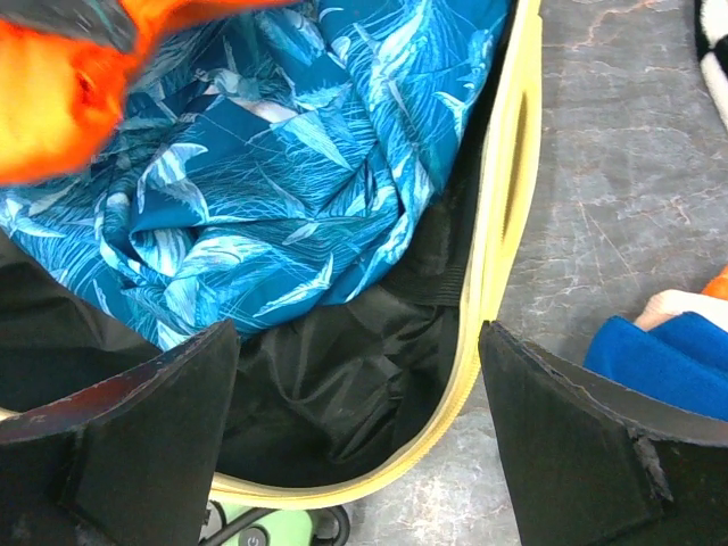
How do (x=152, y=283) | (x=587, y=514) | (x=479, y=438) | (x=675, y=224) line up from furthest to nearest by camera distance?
1. (x=675, y=224)
2. (x=479, y=438)
3. (x=152, y=283)
4. (x=587, y=514)

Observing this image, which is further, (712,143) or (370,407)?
(712,143)

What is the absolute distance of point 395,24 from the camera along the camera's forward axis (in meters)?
0.301

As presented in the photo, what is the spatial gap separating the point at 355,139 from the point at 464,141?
7.9 cm

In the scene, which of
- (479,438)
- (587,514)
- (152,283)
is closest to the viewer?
(587,514)

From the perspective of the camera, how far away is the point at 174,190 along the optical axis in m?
0.283

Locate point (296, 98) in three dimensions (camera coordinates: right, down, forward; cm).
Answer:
(-4.2, -10.9, 30.7)

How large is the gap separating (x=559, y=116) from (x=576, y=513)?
35.7 cm

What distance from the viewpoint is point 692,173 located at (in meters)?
0.362

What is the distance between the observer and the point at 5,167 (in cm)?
20.5

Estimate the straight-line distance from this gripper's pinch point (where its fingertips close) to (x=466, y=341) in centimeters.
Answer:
8.5

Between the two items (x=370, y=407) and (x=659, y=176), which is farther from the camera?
(x=659, y=176)

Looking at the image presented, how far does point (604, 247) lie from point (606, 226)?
0.016 metres

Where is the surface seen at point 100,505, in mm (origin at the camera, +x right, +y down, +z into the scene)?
(-39, 34, 71)

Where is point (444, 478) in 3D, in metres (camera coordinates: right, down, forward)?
(0.050, 0.128, 0.305)

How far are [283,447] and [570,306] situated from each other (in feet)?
0.688

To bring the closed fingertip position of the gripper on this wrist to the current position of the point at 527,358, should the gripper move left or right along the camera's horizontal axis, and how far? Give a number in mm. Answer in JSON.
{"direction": "right", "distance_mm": 38}

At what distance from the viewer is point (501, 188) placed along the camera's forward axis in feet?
0.761

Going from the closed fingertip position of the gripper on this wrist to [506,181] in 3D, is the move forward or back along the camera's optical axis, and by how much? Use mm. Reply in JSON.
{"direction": "forward", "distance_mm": 85}

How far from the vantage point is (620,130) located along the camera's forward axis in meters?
0.374

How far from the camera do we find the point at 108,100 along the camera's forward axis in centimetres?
20.2

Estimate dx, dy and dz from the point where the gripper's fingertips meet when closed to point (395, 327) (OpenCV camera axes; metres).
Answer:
(0.022, 0.016, 0.155)

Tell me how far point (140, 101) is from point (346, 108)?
16.4cm

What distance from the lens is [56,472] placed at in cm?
6.1

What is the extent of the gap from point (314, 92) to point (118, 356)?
8.18 inches

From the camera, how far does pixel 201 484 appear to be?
0.381ft

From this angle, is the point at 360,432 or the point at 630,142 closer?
the point at 360,432
